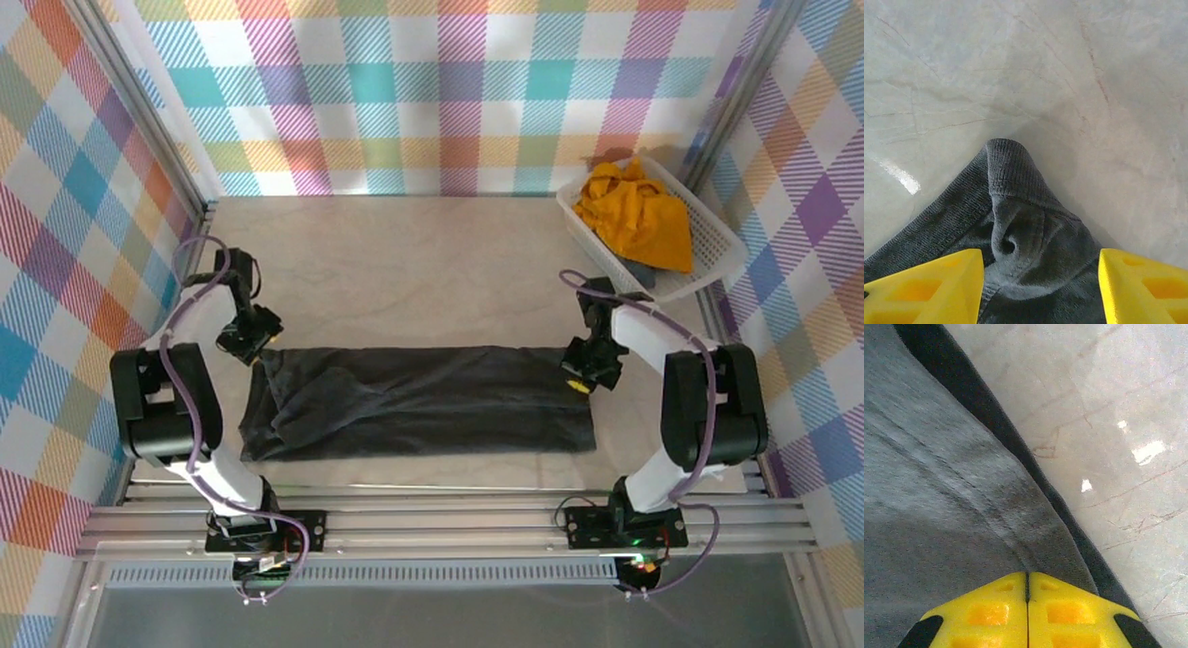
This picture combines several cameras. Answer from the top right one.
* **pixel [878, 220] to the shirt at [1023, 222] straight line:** 8.1 cm.
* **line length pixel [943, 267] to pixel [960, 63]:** 8.8 cm.
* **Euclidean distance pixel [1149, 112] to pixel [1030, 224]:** 8.2 cm.
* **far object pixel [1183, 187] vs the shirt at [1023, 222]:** Pixel [1183, 187].
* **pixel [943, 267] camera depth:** 7.6 cm.
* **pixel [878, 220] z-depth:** 14.4 cm.
